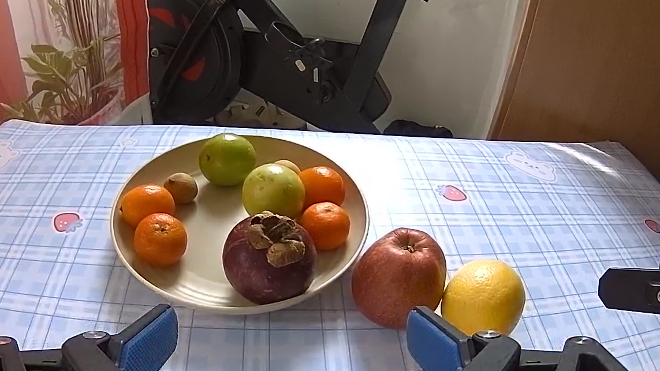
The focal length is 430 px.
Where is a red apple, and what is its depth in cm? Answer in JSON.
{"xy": [400, 273], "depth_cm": 24.3}
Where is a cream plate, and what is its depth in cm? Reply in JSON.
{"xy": [198, 283], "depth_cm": 28.8}
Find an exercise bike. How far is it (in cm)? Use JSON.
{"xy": [204, 57], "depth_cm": 112.0}
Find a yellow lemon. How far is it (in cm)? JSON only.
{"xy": [483, 296], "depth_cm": 23.4}
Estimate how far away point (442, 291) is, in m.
0.254
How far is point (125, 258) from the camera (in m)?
0.283
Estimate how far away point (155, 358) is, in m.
0.115
